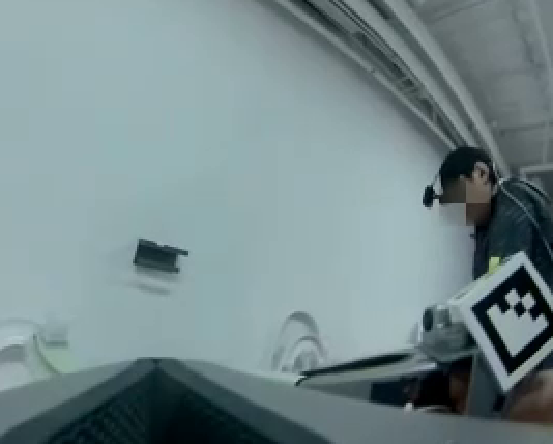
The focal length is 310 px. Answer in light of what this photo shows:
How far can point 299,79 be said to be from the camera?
1740 millimetres

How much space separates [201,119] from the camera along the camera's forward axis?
1.274 meters

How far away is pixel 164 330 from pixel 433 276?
2.802 m

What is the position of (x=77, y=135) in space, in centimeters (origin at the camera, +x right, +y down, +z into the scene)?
(-67.0, -30.6, 90.1)

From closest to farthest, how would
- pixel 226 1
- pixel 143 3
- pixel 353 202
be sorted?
pixel 143 3, pixel 226 1, pixel 353 202

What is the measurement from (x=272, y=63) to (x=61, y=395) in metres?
1.769

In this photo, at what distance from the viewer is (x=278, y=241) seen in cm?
159.0

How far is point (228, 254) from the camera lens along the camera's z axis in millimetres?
1373

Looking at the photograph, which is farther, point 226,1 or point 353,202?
point 353,202

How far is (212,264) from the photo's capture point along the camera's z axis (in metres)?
1.311

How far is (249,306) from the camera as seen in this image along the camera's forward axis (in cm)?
145.9

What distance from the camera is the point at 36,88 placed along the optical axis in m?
0.786

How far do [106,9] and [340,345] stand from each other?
2.197m

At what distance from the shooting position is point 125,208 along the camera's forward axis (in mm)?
1036

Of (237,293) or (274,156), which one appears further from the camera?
(274,156)

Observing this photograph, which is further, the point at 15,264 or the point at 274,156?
the point at 274,156

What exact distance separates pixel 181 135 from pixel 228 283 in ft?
2.204

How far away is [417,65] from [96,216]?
218.2 cm

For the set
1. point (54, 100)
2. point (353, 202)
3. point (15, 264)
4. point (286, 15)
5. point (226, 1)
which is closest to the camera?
point (15, 264)

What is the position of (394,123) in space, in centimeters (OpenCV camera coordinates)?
(98.5, -77.4, 258.6)

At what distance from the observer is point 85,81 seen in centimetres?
91.4

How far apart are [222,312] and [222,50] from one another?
1209mm

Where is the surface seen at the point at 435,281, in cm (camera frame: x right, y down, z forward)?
(159.5, 57.3, 318.5)
